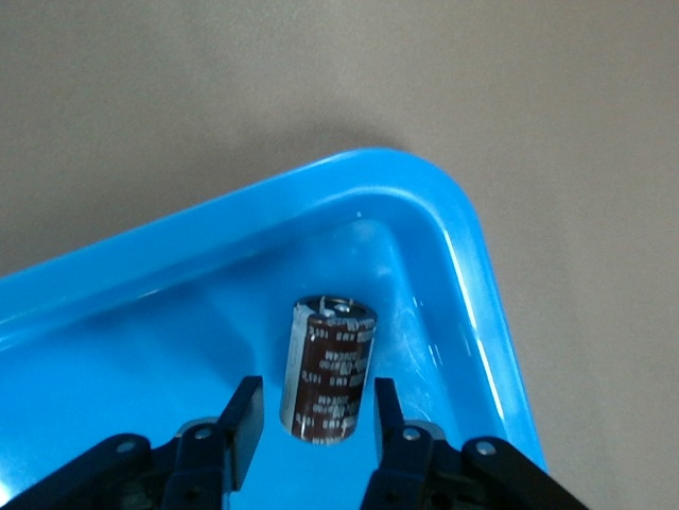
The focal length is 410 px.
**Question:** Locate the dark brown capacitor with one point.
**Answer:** column 330, row 371

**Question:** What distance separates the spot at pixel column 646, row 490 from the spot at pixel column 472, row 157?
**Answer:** 184 millimetres.

